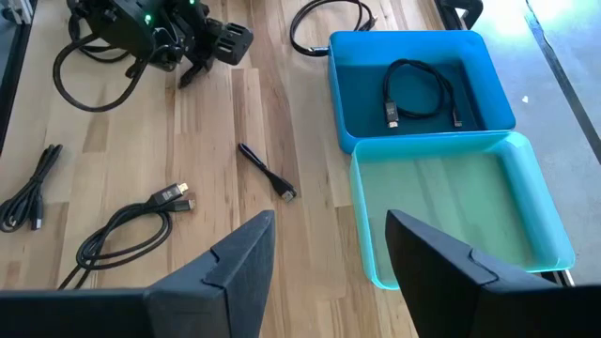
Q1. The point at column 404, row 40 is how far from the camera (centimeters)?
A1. 49.4 cm

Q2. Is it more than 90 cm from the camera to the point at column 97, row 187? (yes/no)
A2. No

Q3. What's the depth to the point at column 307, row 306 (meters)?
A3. 0.385 m

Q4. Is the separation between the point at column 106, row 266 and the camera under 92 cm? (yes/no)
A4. Yes

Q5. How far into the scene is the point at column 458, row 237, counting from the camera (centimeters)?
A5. 43.4 cm

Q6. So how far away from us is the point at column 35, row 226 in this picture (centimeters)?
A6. 38.2 cm

